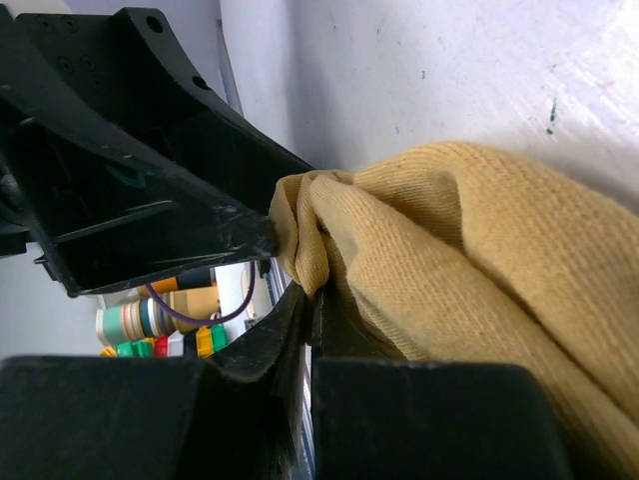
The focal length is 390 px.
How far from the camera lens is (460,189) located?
68mm

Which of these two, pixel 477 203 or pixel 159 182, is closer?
pixel 477 203

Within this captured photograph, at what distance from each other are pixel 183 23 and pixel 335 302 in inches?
23.69

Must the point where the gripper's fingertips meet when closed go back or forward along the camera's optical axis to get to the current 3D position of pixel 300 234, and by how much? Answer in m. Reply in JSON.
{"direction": "back", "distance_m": 0.022}

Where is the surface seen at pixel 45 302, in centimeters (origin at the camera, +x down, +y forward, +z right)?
(46.3, 278.8, -202.8)

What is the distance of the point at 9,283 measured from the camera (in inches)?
107.97

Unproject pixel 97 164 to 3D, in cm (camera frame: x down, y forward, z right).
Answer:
(-2.6, 13.6, -8.0)

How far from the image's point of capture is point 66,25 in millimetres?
153

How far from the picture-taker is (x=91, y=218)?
0.148 meters

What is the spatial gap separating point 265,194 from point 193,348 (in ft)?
7.199

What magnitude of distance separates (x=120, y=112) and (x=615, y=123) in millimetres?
178

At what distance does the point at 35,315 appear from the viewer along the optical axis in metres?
2.770

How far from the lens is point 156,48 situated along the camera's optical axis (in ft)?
0.550

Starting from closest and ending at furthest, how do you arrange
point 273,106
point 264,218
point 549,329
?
point 549,329, point 264,218, point 273,106

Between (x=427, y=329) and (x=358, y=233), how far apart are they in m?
0.027

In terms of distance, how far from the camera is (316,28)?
5.76 inches

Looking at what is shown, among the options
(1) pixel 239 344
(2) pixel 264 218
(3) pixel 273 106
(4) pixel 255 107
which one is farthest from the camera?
(4) pixel 255 107

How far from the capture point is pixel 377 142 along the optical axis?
11.1cm

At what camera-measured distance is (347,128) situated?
131mm

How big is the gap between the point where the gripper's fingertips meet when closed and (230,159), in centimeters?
6.8

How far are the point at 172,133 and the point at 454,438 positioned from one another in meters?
0.180

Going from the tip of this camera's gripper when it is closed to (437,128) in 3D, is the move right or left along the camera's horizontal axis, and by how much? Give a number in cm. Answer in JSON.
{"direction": "right", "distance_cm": 2.8}

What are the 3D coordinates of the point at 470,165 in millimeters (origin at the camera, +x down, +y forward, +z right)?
(-12, 65, 24)

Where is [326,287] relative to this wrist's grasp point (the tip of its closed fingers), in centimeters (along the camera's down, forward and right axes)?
(-0.2, -2.1, 0.5)

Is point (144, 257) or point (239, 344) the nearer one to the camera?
point (239, 344)

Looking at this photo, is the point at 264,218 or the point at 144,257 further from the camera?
the point at 144,257

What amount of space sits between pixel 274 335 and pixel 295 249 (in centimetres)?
4.3
